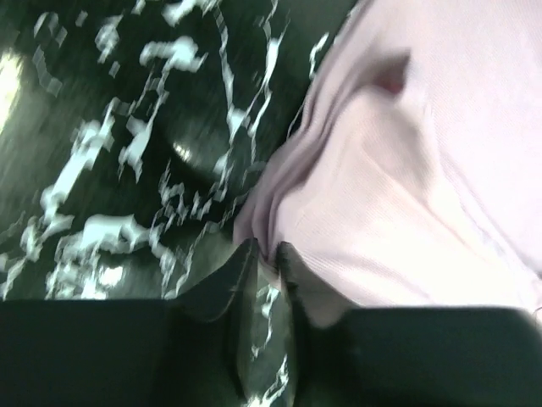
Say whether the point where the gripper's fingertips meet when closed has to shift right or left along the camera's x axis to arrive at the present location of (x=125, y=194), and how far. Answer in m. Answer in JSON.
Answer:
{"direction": "left", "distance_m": 0.058}

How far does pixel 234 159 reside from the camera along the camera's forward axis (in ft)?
0.497

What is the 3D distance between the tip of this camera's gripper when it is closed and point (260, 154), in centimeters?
4.5

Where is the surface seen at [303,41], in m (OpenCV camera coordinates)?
(0.014, -0.075, 0.149)

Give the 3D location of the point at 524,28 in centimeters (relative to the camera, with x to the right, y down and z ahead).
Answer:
(16.1, -11.4, 20.9)

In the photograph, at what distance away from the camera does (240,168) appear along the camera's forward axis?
0.154 m

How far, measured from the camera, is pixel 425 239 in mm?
209

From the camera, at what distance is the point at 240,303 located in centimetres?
8.3

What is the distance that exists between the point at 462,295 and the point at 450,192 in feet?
0.323

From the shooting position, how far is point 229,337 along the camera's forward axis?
62 millimetres

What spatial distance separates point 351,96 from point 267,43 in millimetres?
50

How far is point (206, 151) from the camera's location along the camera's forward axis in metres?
0.144

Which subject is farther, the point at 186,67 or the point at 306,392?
the point at 186,67

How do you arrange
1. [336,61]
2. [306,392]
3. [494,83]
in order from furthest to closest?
1. [494,83]
2. [336,61]
3. [306,392]

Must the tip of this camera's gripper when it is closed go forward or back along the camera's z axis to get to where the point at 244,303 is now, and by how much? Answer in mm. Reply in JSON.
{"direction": "back", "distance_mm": 59}

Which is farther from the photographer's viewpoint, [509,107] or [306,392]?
[509,107]

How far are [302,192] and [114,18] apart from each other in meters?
0.104

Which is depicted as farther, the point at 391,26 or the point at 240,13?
the point at 391,26

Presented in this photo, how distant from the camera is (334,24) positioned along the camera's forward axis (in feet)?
0.503

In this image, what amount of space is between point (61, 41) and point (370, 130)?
0.137 metres

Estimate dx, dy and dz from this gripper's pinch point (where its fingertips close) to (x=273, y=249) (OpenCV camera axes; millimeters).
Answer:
(2, 2, 15)

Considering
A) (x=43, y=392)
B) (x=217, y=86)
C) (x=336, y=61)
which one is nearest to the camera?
(x=43, y=392)

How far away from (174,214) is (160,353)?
0.381 ft

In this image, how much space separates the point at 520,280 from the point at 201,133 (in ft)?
0.962

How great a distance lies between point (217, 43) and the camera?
133 mm

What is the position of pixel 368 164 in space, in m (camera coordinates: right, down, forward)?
(0.052, -0.022, 0.177)

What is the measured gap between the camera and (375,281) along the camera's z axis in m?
0.205
